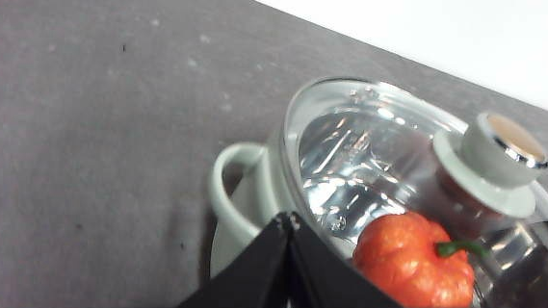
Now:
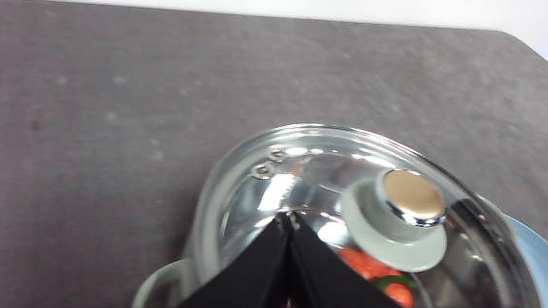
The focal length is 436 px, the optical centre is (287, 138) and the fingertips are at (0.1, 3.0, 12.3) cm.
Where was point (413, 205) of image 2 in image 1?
[516, 145]
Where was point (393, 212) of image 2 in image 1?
[497, 143]
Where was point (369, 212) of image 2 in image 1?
[464, 152]
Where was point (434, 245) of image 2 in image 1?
[523, 199]
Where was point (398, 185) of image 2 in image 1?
[501, 125]
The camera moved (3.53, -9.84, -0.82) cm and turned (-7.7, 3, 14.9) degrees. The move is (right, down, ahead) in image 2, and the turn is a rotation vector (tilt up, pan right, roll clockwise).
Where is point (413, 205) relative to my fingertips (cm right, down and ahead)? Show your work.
In image 1: (516, 145)
Lens distortion: small
With the camera's turn undone = (516, 145) rotated by (7.7, -3, -14.9) degrees = (478, 31)
Shift in y = 31 - 205 = -174 px
Pixels from centre = 31 - 138 = -107 px
Depth = (focal length * move down - pixels from centre * move ahead) / shift = (436 * (-9.84) - (-107) * (-0.82)) / (-174) = (-4290.24 - 87.74) / (-174) = -4377.98 / (-174) = 25.2 cm
Right of the camera = (x - centre x) * depth / focal length = (413 - 287) * 25.2 / 436 = 7.3 cm
Down from the camera = (y - centre y) * depth / focal length = (205 - 138) * 25.2 / 436 = 3.9 cm
From the fingertips = (right, down, depth) - fingertips = (7.3, 3.9, 25.2) - (0.1, 3.0, 12.3) = (7.2, 0.9, 12.9) cm
Between the fingers? no
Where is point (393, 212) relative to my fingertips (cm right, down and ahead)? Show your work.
In image 1: (497, 143)
Lens distortion: small
With the camera's turn undone = (497, 143) rotated by (7.7, -3, -14.9) degrees = (460, 34)
Shift in y = 34 - 212 = -178 px
Pixels from centre = 34 - 138 = -104 px
Depth = (focal length * move down - pixels from centre * move ahead) / shift = (436 * (-9.84) - (-104) * (-0.82)) / (-178) = (-4290.24 - 85.28) / (-178) = -4375.52 / (-178) = 24.6 cm
Right of the camera = (x - centre x) * depth / focal length = (393 - 287) * 24.6 / 436 = 6.0 cm
Down from the camera = (y - centre y) * depth / focal length = (212 - 138) * 24.6 / 436 = 4.2 cm
From the fingertips = (right, down, depth) - fingertips = (6.0, 4.2, 24.6) - (0.1, 3.0, 12.3) = (5.9, 1.2, 12.3) cm
Between the fingers? no
